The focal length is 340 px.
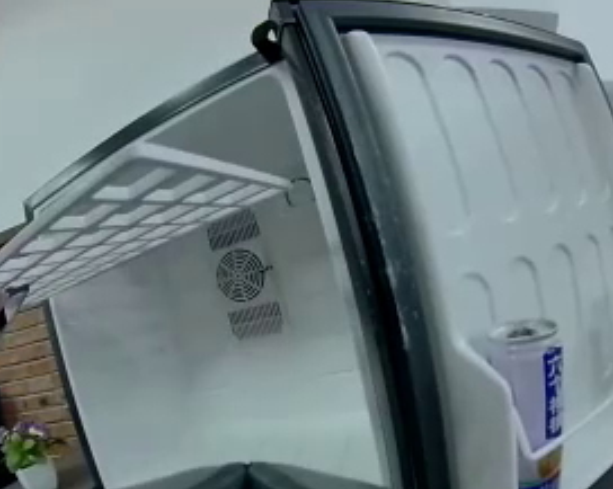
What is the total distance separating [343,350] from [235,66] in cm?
37.6

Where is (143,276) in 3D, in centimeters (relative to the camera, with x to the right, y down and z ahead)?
(-27.3, 4.9, 52.6)

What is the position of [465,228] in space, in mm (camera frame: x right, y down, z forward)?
(118, -13, 248)

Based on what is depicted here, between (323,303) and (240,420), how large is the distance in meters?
0.244

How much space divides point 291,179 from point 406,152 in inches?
11.00

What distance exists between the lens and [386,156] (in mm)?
221

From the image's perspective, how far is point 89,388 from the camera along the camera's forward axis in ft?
1.194

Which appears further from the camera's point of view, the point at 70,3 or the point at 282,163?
the point at 70,3

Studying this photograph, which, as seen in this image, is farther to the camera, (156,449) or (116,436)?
(156,449)

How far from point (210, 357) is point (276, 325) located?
0.434 ft

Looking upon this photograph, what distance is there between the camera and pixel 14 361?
2.937ft

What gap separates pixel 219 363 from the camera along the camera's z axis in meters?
0.518

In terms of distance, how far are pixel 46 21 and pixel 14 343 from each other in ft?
3.861

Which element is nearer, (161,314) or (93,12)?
(161,314)

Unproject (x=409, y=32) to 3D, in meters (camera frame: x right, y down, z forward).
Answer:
(0.085, -0.170, 0.256)

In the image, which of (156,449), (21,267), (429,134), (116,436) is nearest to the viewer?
(21,267)

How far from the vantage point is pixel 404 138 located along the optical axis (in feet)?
0.737

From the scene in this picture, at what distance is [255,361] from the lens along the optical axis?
502 millimetres

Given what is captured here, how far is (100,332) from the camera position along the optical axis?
0.412 m

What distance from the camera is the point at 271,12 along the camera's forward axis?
0.237m

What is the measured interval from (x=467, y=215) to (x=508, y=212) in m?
0.047

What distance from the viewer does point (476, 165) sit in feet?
0.863

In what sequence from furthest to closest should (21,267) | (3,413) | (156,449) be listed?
(3,413), (156,449), (21,267)
